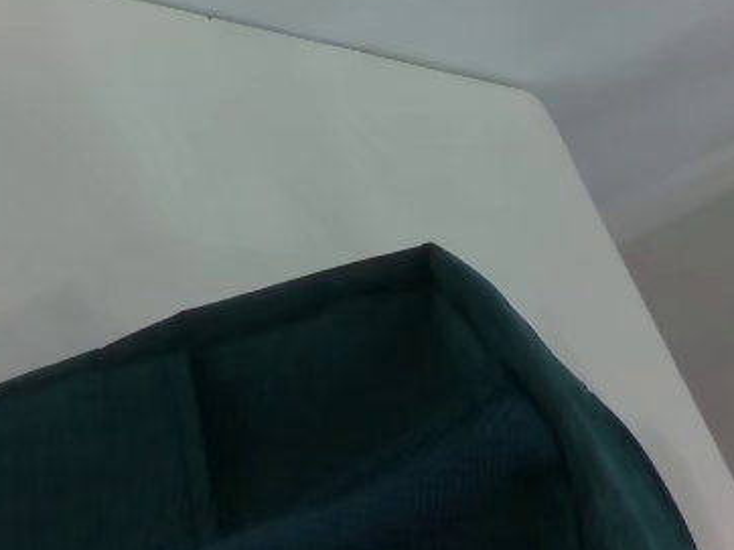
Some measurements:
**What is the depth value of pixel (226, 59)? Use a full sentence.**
Pixel (226, 59) has a depth from the camera of 0.541 meters.

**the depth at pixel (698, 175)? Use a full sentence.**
Pixel (698, 175) is at a depth of 1.375 meters.

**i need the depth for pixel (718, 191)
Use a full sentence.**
The distance between the lens and pixel (718, 191) is 1.534 meters.

